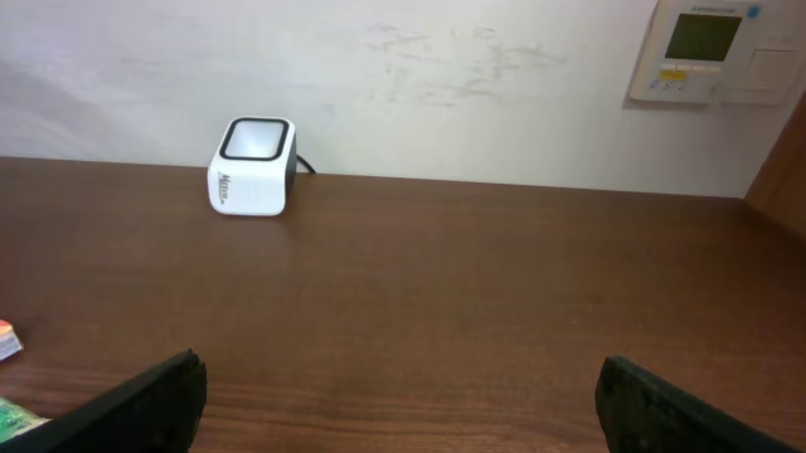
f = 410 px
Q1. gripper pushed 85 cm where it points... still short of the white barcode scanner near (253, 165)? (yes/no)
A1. no

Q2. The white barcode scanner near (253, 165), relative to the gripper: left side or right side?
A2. For the white barcode scanner near (253, 165), it's left.

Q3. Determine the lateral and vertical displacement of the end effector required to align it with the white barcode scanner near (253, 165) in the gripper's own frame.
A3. Go 17.3 cm left and 6.3 cm down.

